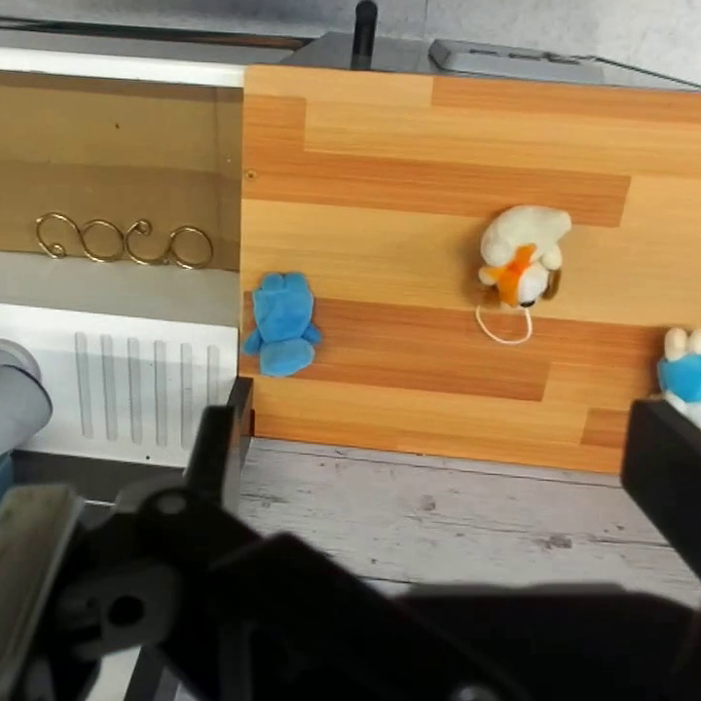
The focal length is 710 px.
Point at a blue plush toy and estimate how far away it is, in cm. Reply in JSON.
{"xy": [285, 337], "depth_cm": 46.0}
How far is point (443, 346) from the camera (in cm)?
47.4
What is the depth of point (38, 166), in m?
0.543
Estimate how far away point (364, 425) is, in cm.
50.7
